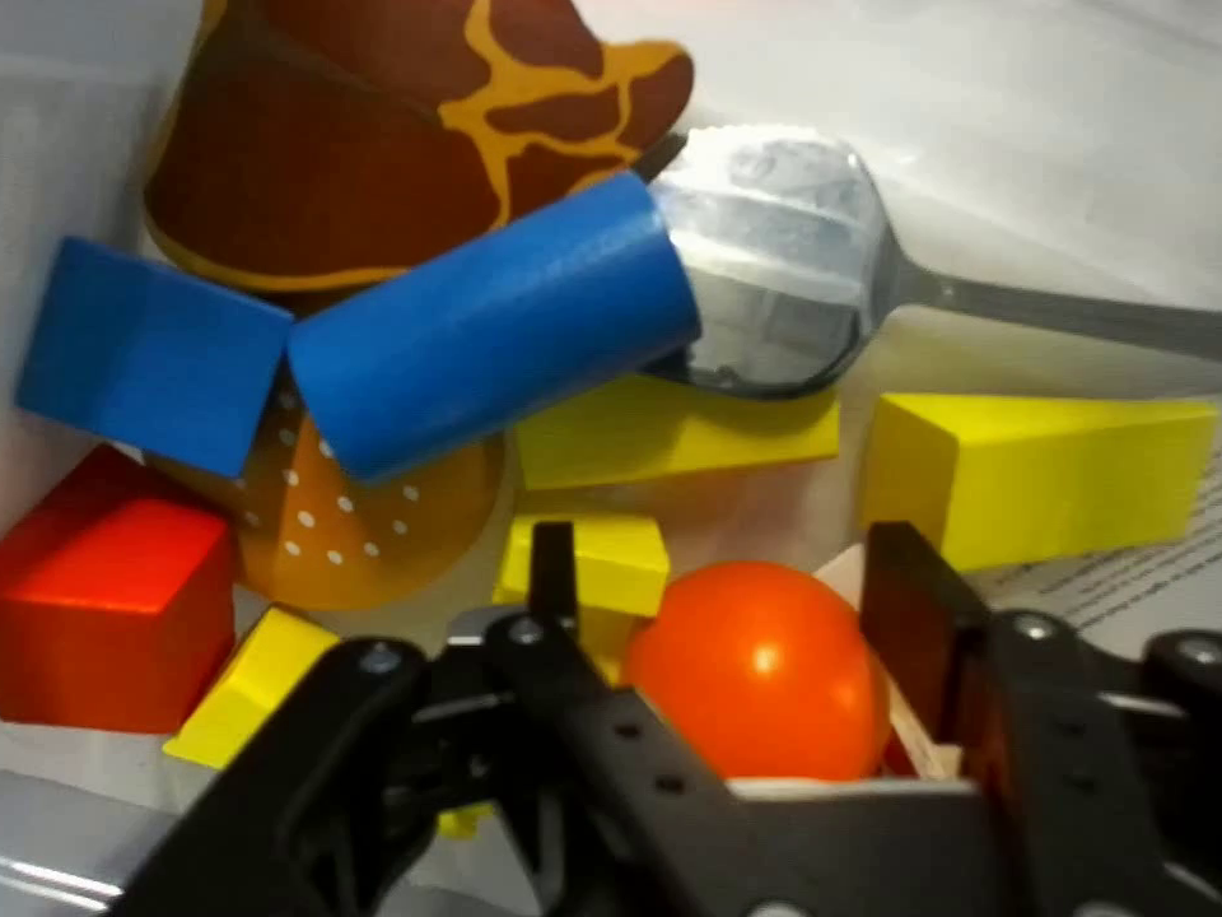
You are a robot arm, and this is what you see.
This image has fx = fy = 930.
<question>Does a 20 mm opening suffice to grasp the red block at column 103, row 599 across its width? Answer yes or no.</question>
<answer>no</answer>
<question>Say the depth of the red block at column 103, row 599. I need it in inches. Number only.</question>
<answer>5.9</answer>
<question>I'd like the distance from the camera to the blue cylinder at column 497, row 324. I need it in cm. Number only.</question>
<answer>13.5</answer>
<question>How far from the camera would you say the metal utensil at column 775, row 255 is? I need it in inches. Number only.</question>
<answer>6.2</answer>
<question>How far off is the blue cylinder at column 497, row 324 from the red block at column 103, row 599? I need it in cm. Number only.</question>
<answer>7.8</answer>
